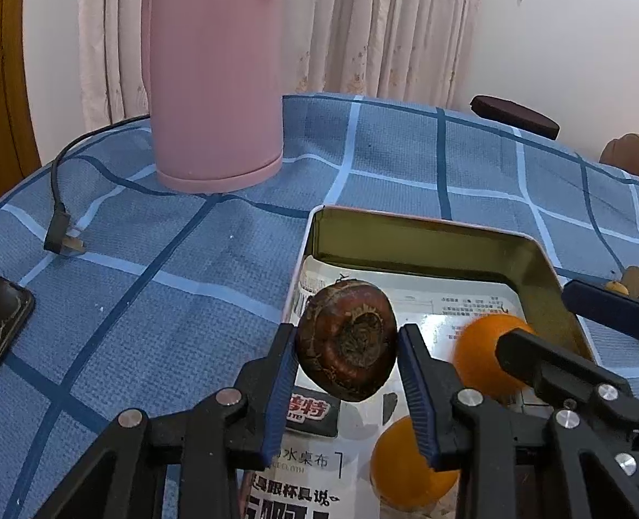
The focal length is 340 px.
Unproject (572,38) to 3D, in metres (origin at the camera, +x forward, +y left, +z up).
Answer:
(1.449, -1.747, 1.551)

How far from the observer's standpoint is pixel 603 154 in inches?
58.47

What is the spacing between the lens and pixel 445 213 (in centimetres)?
29.2

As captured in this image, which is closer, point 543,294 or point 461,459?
point 461,459

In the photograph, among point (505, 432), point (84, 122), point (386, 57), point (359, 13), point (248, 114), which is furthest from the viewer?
point (386, 57)

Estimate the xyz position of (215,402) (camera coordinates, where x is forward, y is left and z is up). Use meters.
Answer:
(0.077, 0.027, -0.036)

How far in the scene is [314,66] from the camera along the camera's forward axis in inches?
44.29

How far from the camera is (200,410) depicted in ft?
0.242

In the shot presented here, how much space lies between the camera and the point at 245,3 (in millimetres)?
201

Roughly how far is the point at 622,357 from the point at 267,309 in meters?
0.255

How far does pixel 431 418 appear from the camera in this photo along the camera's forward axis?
7.2cm

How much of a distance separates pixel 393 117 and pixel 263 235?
0.225m

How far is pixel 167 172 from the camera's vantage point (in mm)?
288

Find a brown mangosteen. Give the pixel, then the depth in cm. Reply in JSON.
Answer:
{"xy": [348, 339], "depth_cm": 10.7}

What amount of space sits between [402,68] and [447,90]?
668 millimetres

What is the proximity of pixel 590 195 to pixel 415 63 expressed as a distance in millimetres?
1637

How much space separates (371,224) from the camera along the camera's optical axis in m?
0.202

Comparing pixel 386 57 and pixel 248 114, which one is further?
pixel 386 57
